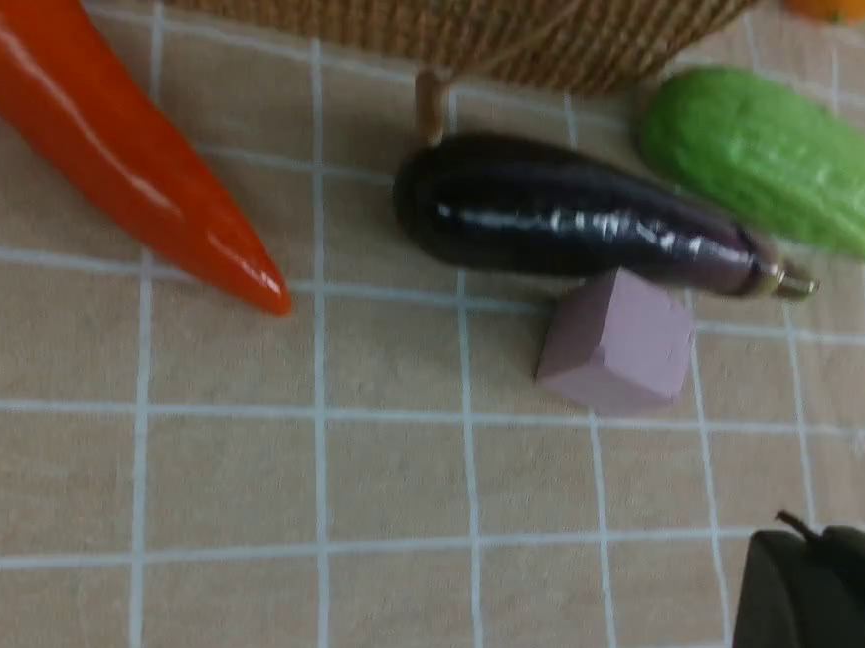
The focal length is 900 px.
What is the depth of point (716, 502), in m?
0.337
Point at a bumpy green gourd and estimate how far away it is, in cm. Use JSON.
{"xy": [768, 159], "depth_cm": 32.0}
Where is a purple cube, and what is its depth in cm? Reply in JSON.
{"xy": [618, 343], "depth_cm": 27.3}
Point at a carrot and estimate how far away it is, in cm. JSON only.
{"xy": [91, 150], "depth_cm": 23.1}
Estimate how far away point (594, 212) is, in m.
0.272
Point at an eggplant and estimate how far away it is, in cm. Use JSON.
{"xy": [581, 223], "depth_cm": 27.1}
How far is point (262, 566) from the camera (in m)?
0.250
